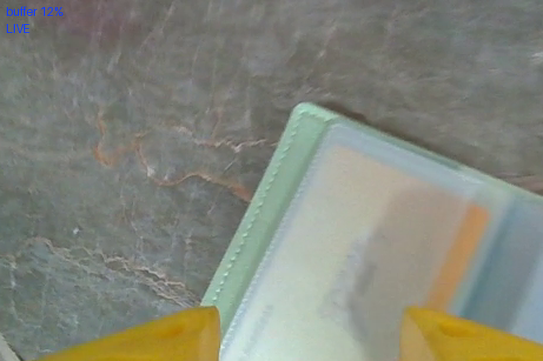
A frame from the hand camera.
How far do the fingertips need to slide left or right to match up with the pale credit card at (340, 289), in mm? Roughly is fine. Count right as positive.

9

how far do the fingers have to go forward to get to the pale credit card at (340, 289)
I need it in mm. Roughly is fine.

43

